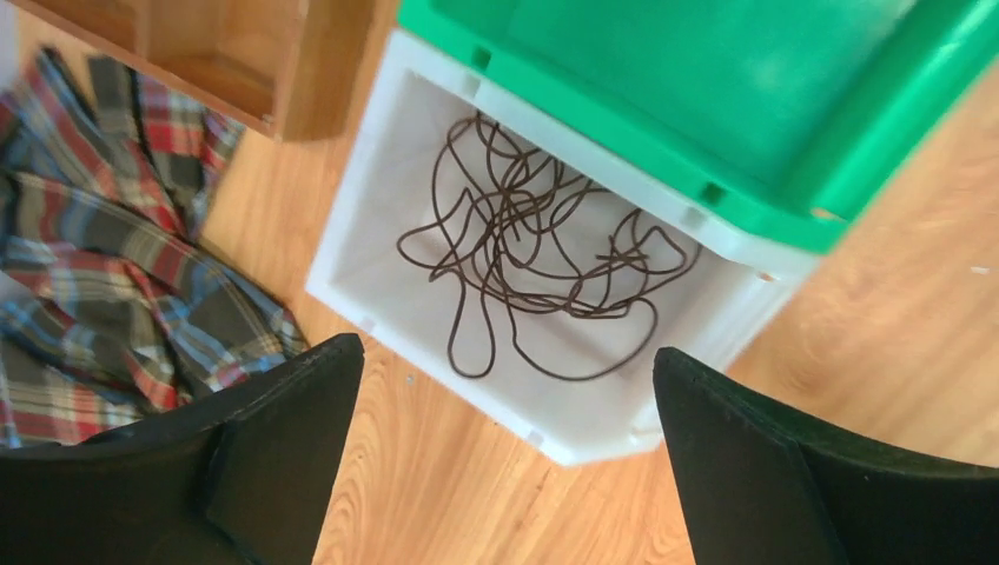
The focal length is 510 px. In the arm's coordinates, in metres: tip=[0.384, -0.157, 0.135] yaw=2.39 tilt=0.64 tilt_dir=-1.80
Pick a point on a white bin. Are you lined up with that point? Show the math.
White bin: at (588, 423)
Where the gripper would land if it went straight down: (595, 251)
Gap right in the picture: about 0.013 m
Gap up in the picture: about -0.068 m
Picture right, in the arm's axes = (cos(yaw), sin(yaw)) = (cos(2.39), sin(2.39)) = (-0.731, 0.683)
Picture up, in the arm's axes = (-sin(yaw), cos(yaw)) = (-0.683, -0.731)
Move = gap right * picture right + gap up * picture up = 0.013 * (-0.731, 0.683) + (-0.068) * (-0.683, -0.731) = (0.037, 0.059) m
Goal = tip + move = (0.384, -0.157) + (0.037, 0.059) = (0.421, -0.098) m
Distance to move = sqrt(0.037^2 + 0.059^2) = 0.070 m
Lined up (within 0.02 m)? 0.070 >= 0.02, so no
